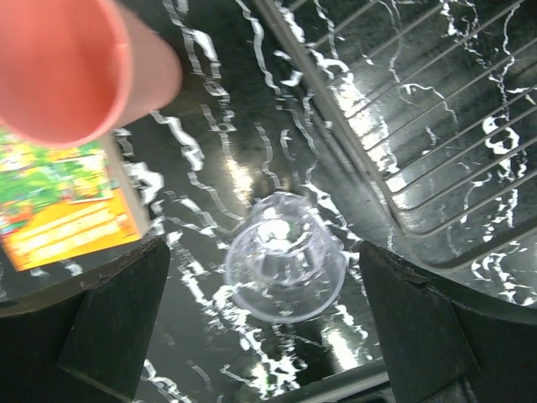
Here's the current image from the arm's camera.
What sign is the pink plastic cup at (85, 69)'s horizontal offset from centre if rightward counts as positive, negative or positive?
negative
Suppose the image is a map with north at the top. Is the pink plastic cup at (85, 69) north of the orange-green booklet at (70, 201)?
yes
